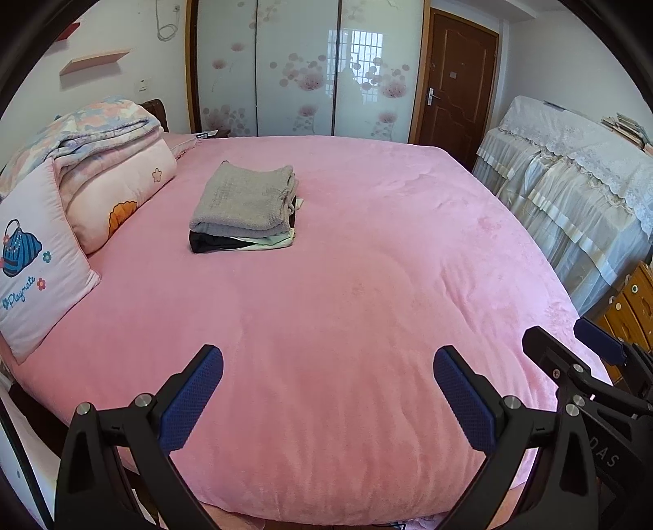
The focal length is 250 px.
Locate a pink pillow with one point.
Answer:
(33, 269)

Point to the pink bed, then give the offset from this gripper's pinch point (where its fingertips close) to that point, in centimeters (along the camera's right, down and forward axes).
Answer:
[347, 310], offset (4.0, 2.4, 30.8)

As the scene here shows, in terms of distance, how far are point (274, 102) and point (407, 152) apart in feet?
4.350

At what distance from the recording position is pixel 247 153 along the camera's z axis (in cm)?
115.6

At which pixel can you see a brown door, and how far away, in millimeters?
[457, 82], 1858 millimeters

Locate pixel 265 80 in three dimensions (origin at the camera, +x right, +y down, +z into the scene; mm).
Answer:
(-506, -1685, 1625)

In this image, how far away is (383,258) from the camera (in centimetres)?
55.0

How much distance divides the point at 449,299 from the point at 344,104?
6.561 ft

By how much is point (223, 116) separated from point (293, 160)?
58.94 inches

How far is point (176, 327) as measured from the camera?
0.394m

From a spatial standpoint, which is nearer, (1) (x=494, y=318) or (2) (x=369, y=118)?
(1) (x=494, y=318)

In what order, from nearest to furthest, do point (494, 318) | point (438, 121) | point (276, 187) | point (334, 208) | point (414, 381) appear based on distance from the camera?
point (414, 381)
point (494, 318)
point (276, 187)
point (334, 208)
point (438, 121)

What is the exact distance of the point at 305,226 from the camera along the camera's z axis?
2.103 feet

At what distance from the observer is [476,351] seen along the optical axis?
0.378 metres

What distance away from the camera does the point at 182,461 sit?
233mm

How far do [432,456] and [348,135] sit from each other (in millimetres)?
2280

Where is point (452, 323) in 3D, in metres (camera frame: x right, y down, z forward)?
(0.238, 0.087, 0.424)

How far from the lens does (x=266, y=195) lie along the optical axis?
0.610 m

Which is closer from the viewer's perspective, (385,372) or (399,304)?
(385,372)

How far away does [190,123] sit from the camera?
183.1 centimetres
